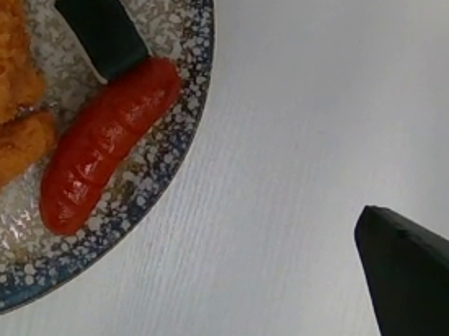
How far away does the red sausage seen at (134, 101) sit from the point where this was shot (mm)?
Approximately 282 mm.

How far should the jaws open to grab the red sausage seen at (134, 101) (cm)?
Approximately 2.8 cm.

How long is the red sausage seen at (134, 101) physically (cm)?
Approximately 9.1 cm.

